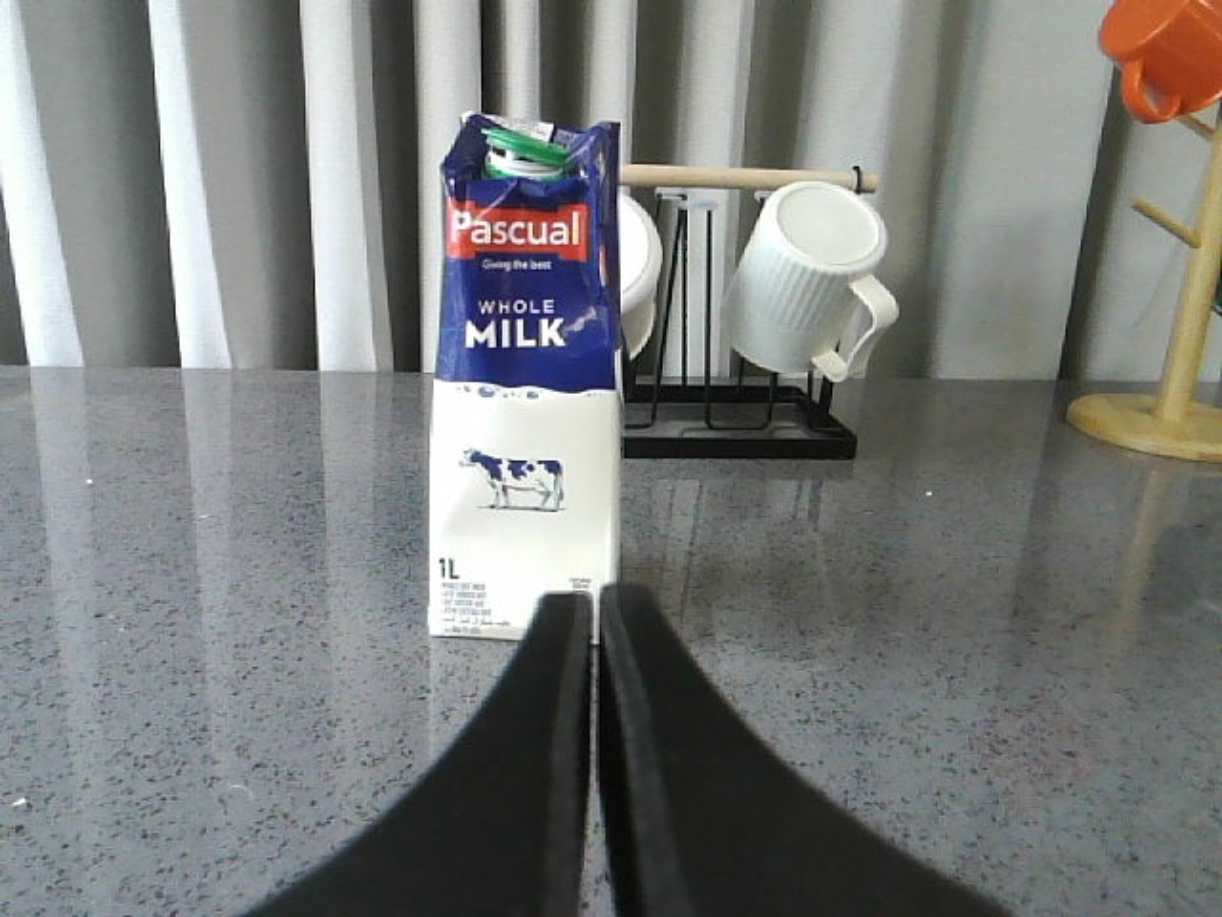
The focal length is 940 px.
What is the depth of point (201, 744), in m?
0.310
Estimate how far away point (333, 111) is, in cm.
69.8
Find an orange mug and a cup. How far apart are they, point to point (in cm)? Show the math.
Orange mug: pixel (1165, 42), depth ≈ 57.7 cm
Cup: pixel (795, 291), depth ≈ 54.3 cm
Difference across the image ≈ 27.8 cm
Depth difference = 57.7 - 54.3 = 3.4 cm
Straight-line distance = sqrt(difference across the image^2 + depth difference^2) = sqrt(27.8^2 + 3.4^2) = 28.0 cm
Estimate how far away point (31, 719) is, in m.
0.321
